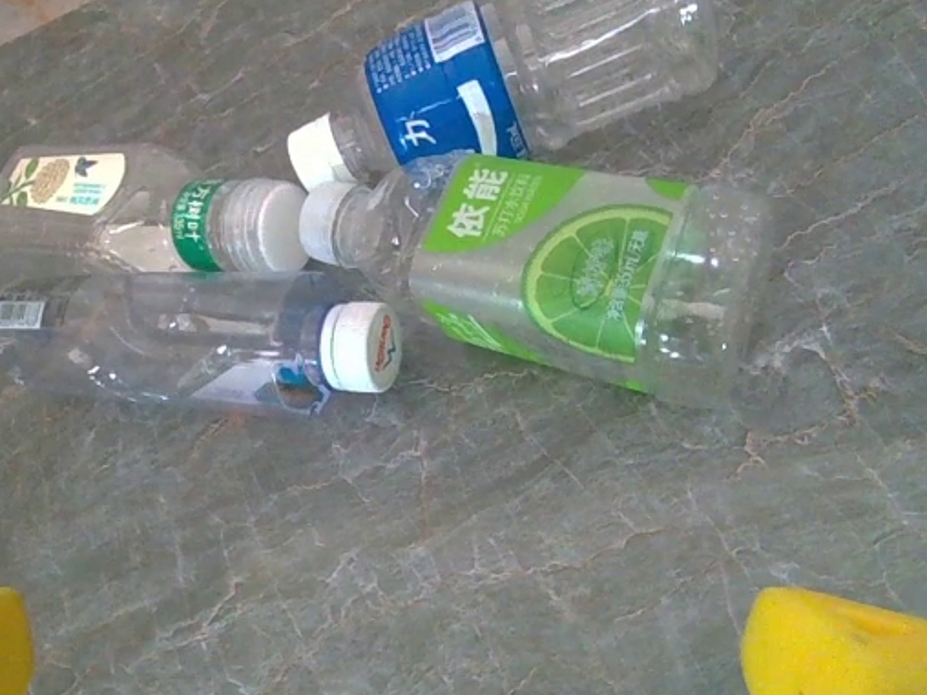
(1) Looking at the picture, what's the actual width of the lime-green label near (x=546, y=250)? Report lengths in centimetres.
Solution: 7.0
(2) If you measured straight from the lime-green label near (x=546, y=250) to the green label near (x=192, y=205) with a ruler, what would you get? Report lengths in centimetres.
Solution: 15.4
